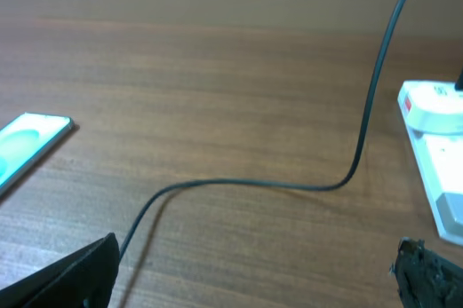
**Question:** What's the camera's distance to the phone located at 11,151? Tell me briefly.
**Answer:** Close to 28.2 cm.

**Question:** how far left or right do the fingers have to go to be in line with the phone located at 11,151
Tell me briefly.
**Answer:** 24.6 cm left.

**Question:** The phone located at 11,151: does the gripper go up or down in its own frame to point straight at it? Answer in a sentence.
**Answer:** It's down.

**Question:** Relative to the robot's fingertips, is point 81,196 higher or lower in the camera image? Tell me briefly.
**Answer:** Point 81,196 is higher in the camera image.

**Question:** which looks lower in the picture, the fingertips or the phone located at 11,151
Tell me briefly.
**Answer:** In the picture, the fingertips appear lower than the phone located at 11,151.

